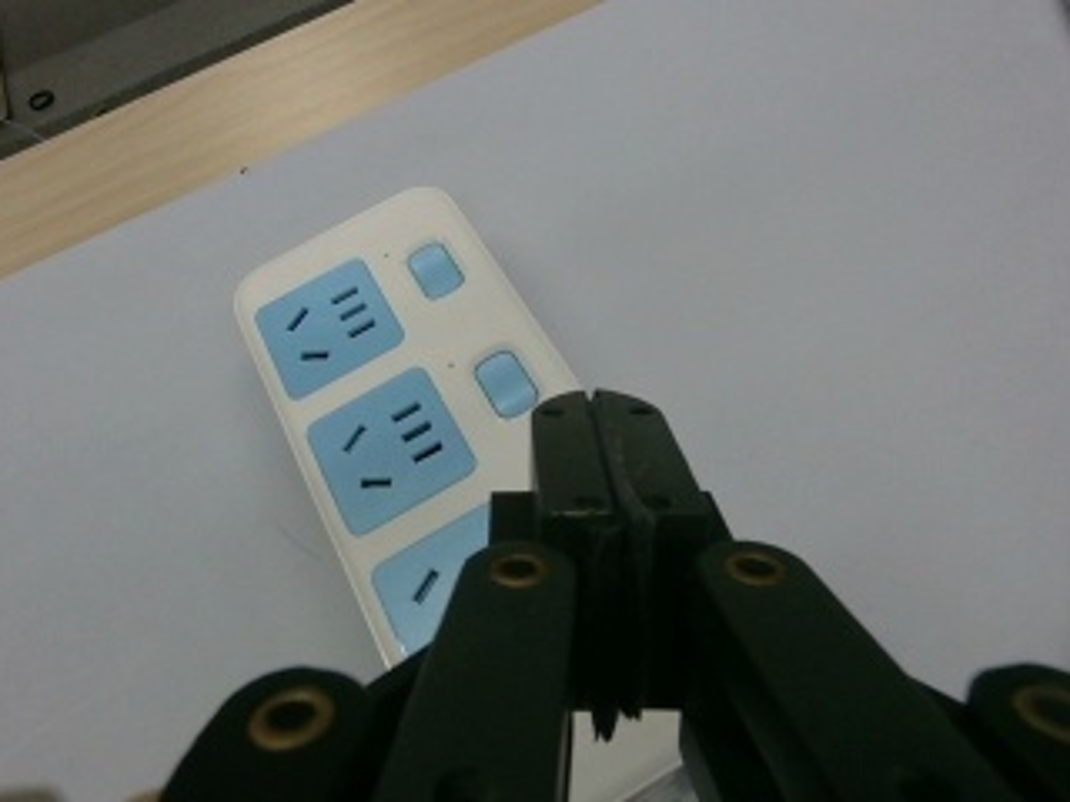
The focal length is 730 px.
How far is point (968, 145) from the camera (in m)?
0.230
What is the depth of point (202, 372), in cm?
23.2
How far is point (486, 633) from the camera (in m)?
0.063
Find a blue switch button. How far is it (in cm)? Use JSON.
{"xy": [429, 262], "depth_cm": 20.1}
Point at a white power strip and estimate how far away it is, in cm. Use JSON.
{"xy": [409, 362], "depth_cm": 18.7}
